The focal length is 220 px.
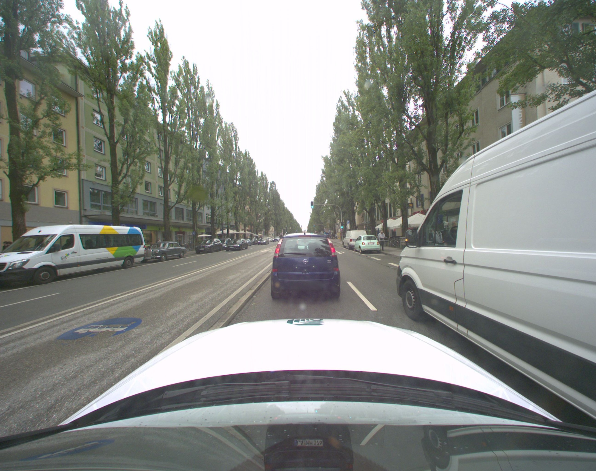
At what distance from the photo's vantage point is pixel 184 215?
134ft

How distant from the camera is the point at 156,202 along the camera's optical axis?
3313cm

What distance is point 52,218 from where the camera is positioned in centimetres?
1967

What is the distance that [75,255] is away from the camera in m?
10.5

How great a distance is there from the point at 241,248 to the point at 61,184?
17.6m

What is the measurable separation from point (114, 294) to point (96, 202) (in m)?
25.6

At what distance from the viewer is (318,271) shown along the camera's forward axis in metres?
5.02

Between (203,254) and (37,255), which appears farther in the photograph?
(203,254)

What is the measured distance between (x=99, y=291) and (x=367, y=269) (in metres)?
9.56

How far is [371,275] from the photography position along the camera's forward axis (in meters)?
8.28

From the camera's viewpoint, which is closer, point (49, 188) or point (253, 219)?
point (49, 188)

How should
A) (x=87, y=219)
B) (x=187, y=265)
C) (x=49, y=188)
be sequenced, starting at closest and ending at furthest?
(x=187, y=265) < (x=49, y=188) < (x=87, y=219)

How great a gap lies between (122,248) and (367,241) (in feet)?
54.3

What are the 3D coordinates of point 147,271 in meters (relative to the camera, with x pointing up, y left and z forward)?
(-1.91, 7.97, 11.52)

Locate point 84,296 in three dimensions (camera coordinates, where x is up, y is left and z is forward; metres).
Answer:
(-1.77, 6.32, 6.47)

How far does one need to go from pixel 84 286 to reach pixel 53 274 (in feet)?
10.0

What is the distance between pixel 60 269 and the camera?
9825 millimetres

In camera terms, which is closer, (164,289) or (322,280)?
(322,280)

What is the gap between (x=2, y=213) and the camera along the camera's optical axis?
54.0 ft

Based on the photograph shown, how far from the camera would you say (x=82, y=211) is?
22343mm

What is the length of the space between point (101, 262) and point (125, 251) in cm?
165

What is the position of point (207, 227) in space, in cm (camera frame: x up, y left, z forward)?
(143, 2091, 4949)

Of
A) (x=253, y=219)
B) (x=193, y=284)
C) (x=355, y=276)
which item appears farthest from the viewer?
(x=253, y=219)
